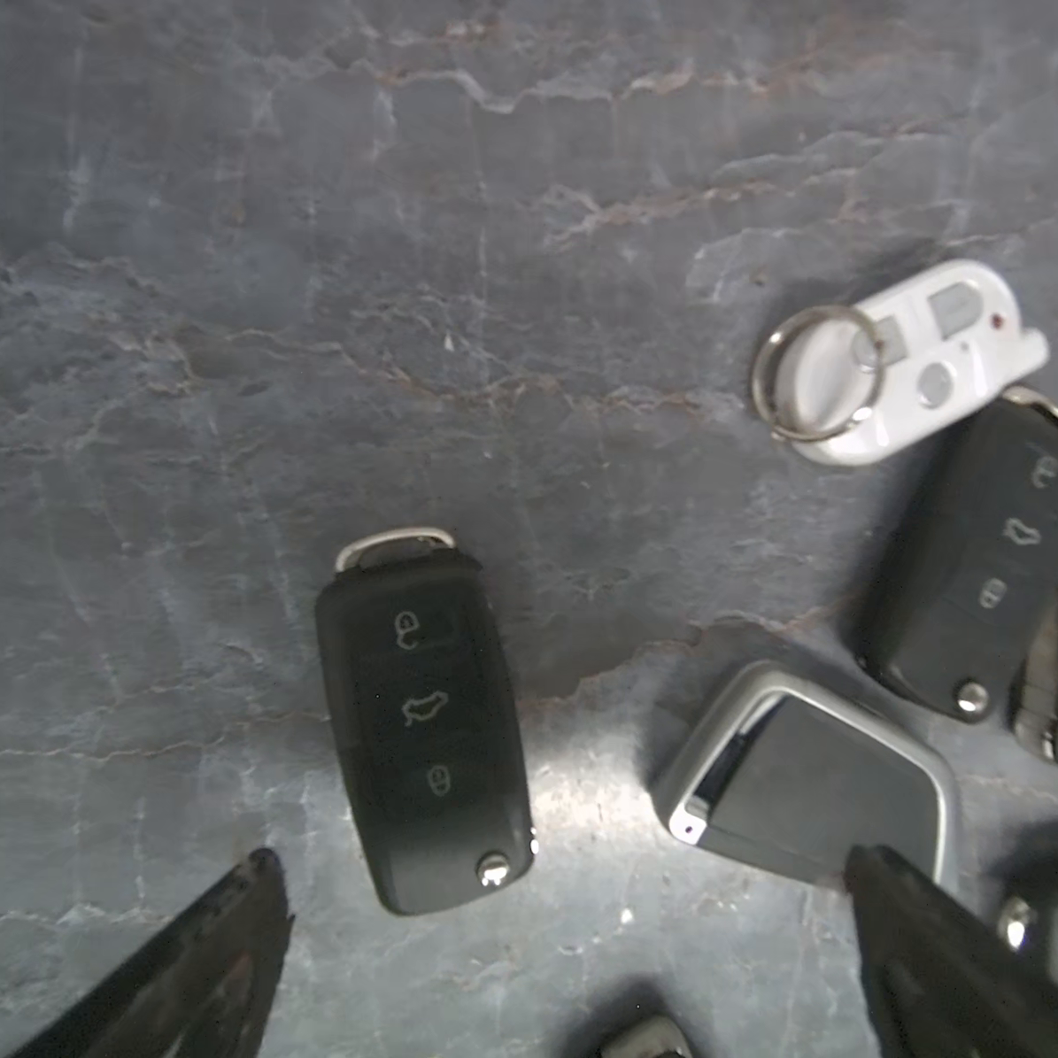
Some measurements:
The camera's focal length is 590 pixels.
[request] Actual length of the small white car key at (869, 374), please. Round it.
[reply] 6 centimetres
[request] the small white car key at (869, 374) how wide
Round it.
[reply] 3 centimetres
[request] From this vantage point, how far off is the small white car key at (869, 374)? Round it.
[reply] 12 centimetres
